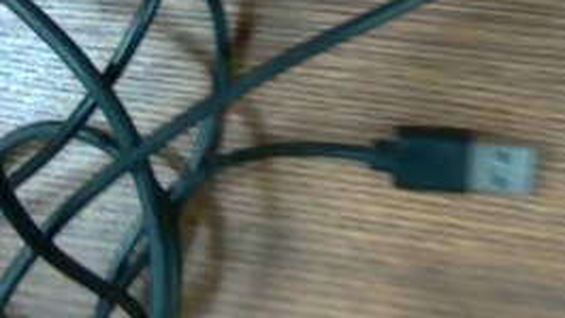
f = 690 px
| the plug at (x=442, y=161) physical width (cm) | 1.4 |
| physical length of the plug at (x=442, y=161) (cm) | 3.4 |
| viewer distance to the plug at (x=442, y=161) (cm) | 15.4 |
